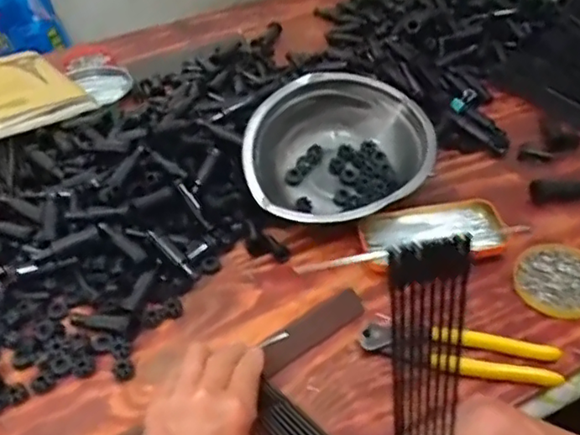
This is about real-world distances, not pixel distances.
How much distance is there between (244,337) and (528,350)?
0.809ft

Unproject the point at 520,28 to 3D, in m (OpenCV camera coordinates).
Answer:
(0.364, -0.299, 0.930)

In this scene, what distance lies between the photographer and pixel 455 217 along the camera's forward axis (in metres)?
0.62

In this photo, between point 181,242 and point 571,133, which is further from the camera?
point 571,133

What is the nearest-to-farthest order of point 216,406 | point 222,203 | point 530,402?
point 216,406, point 530,402, point 222,203

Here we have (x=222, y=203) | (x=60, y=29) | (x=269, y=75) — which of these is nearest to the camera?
(x=222, y=203)

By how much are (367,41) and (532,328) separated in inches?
22.33

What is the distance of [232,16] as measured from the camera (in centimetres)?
116.0

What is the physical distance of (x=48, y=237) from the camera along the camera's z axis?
62.7cm

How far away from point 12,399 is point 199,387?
0.20m

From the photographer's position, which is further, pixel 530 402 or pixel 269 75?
pixel 269 75

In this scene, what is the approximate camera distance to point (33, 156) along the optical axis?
0.73m

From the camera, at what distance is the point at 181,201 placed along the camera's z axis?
64.5cm

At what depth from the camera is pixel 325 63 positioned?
0.84m

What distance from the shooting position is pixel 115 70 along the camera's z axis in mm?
963

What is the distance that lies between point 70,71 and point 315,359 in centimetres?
68.9

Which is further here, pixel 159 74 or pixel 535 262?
pixel 159 74

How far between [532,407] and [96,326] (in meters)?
0.40

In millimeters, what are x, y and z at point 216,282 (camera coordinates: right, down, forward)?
(-74, 66, 604)

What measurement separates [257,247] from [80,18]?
1.67 meters

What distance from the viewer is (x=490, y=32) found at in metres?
0.93

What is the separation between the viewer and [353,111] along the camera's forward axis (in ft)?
2.32

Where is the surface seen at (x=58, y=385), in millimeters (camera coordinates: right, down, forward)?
(-201, 145, 521)
